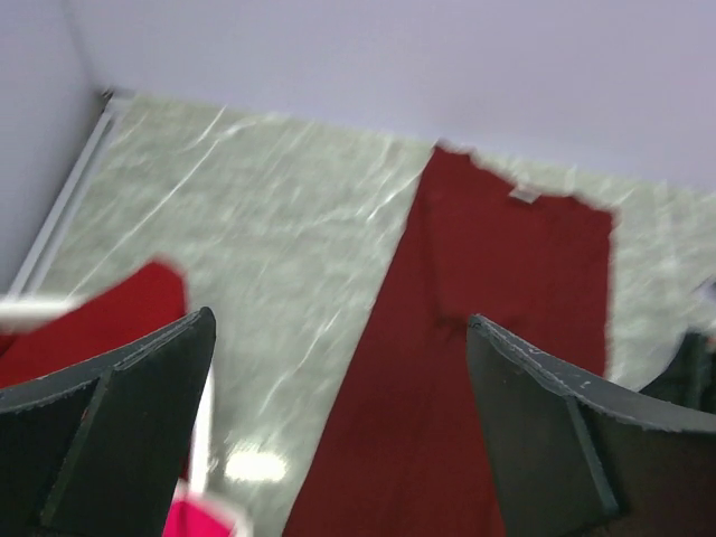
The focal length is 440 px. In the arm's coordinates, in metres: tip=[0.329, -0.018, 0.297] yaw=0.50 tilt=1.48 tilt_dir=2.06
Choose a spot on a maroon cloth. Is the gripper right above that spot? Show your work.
Maroon cloth: at (401, 469)
Spot straight below the gripper: (287, 470)
Gap right in the picture ≈ 0.101 m
Gap up in the picture ≈ 0.005 m
Picture right, in the arm's axes = (cos(yaw), sin(yaw)) = (cos(0.50), sin(0.50)) = (0.878, 0.479)
Picture up, in the arm's axes = (-sin(yaw), cos(yaw)) = (-0.479, 0.878)
Move = gap right · picture right + gap up · picture up = 0.101 · (0.878, 0.479) + 0.005 · (-0.479, 0.878) = (0.086, 0.053) m
Target = tip + move = (0.329, -0.018) + (0.086, 0.053) = (0.415, 0.035) m
Distance to move = √(0.086² + 0.053²) = 0.101 m
Lined up (within 0.02 m)? 0.101 ≥ 0.02, so no
